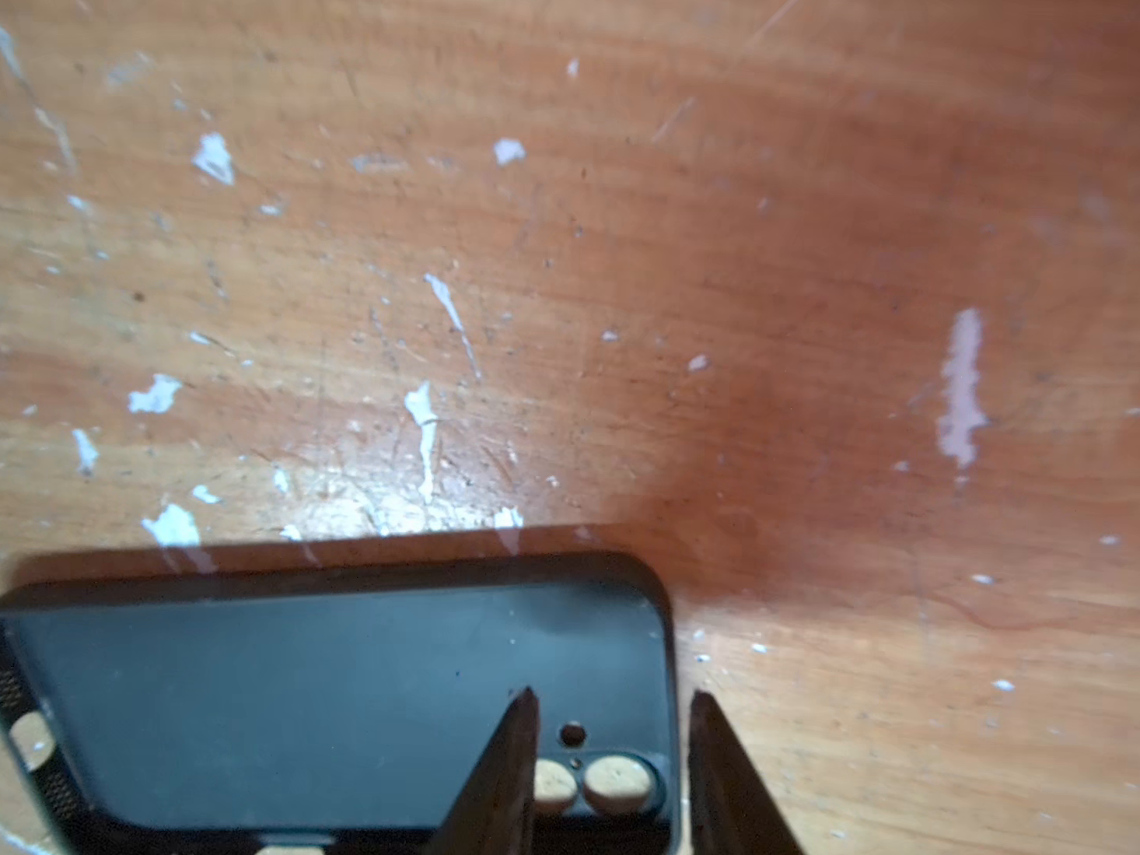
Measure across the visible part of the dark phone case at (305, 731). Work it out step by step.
True size: about 14.9 cm
Edges: (55, 746), (675, 711)
Apparent size = sqrt((675 - 55)^2 + (746 - 711)^2) = 621 px
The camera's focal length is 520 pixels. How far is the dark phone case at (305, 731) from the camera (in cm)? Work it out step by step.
Depth = focal length * true size / apparent size = 520 * 14.9 / 621 = 12.5 cm
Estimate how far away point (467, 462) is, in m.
0.104
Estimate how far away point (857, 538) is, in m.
0.107
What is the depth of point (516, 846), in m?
0.075
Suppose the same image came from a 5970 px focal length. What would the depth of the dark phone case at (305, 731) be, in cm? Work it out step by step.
Depth = focal length * true size / apparent size = 5970 * 14.9 / 621 = 143.2 cm
